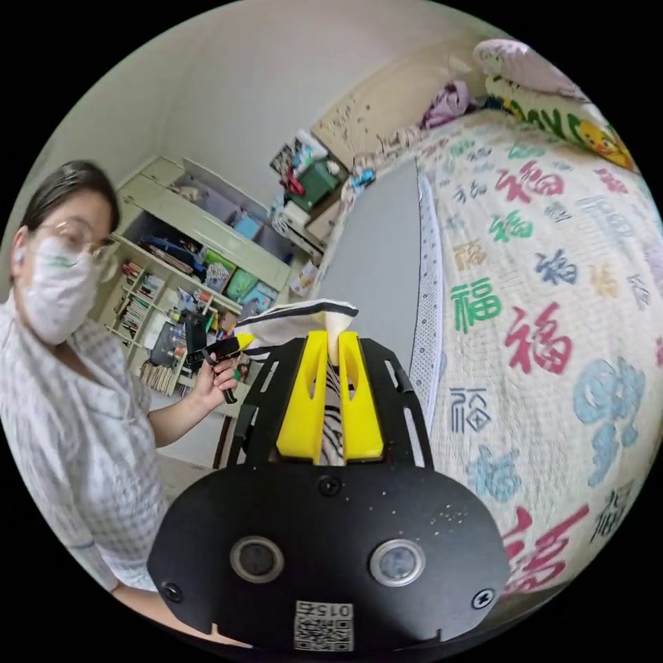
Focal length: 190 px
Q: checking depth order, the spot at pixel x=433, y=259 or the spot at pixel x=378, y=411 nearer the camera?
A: the spot at pixel x=378, y=411
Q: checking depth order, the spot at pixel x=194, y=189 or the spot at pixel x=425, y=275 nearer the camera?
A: the spot at pixel x=425, y=275
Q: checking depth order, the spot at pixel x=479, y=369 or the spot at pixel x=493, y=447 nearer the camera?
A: the spot at pixel x=493, y=447
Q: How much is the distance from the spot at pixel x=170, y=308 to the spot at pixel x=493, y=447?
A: 122.1 inches
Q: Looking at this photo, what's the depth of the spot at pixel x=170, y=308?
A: 81.2 inches
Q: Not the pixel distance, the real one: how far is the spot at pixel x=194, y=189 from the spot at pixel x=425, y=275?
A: 125.8 inches
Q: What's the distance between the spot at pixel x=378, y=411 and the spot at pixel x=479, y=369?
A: 12.2 inches
